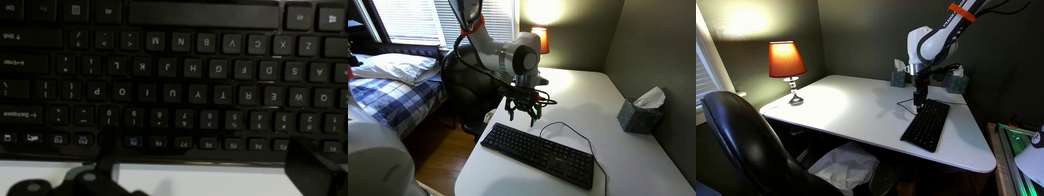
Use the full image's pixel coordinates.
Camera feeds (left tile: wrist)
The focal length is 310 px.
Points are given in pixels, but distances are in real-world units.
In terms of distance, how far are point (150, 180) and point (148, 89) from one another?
0.080 m

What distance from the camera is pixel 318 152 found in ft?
0.468

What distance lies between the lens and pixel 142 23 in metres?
0.231

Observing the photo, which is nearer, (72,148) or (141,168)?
(72,148)

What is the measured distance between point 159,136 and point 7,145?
117 mm

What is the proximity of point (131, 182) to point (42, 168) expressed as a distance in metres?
0.076

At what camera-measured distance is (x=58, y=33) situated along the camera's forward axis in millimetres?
225

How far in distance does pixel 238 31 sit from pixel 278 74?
4.4 centimetres

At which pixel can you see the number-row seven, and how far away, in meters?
(184,118), 0.237 meters

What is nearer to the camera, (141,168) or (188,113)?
(188,113)

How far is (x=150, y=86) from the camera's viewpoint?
23.3 cm

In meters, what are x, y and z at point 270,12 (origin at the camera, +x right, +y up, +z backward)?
(0.070, 0.062, -0.241)

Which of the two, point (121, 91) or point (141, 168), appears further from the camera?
point (141, 168)

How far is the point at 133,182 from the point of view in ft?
0.847

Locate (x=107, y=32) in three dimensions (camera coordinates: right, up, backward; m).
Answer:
(-0.049, 0.048, -0.229)

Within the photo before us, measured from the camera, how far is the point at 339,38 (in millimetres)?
246

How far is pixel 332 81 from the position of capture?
24.9 cm

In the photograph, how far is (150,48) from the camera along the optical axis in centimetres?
23.3
